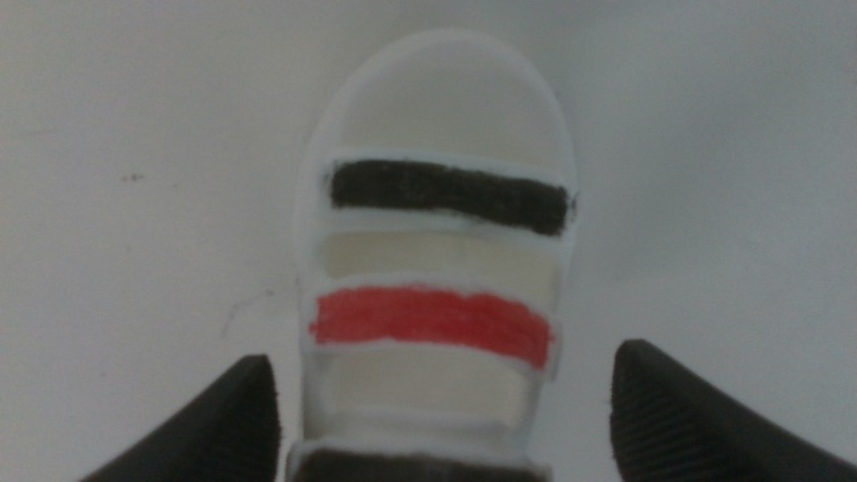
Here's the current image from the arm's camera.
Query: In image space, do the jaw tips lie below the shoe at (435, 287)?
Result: yes
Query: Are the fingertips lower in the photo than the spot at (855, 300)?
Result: yes
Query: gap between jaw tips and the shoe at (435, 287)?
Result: ~37 mm
